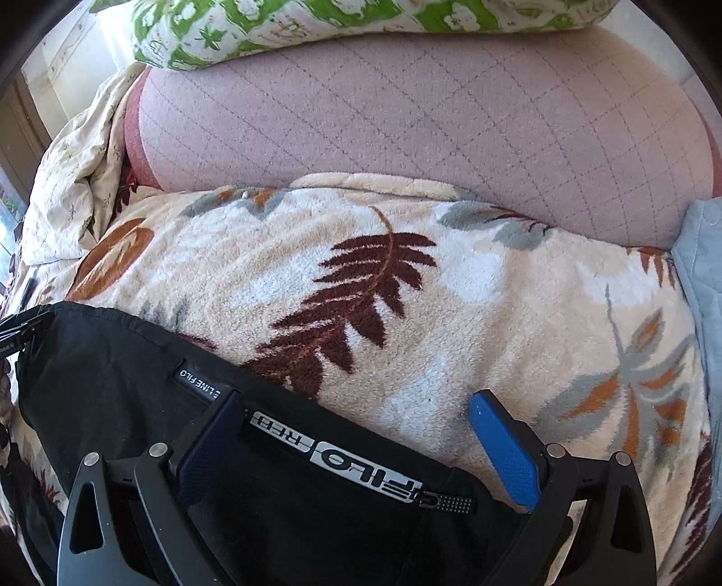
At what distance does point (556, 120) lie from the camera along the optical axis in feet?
0.399

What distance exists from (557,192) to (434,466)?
0.701ft

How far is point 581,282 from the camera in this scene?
14.5 centimetres

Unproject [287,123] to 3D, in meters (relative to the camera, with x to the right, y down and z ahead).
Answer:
(-0.058, -0.157, 0.188)

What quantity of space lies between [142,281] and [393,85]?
9.68 inches

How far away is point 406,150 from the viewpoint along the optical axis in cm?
18.5

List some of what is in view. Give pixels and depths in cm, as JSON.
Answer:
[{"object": "leaf-print blanket", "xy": [496, 315], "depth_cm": 13.8}]

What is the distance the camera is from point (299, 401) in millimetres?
115

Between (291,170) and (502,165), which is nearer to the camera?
(502,165)

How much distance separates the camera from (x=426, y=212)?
0.604 feet

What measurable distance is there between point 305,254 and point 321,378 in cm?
8.3

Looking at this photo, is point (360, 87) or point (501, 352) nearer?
point (501, 352)

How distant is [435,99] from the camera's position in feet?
0.479

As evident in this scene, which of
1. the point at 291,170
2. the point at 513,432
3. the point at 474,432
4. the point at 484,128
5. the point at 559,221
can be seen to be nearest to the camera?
the point at 513,432

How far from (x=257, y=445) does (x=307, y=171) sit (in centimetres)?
21.7

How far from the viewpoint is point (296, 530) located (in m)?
0.082

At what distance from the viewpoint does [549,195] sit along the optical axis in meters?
0.168

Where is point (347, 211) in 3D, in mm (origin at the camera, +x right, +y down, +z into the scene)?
(-7, -71, 190)
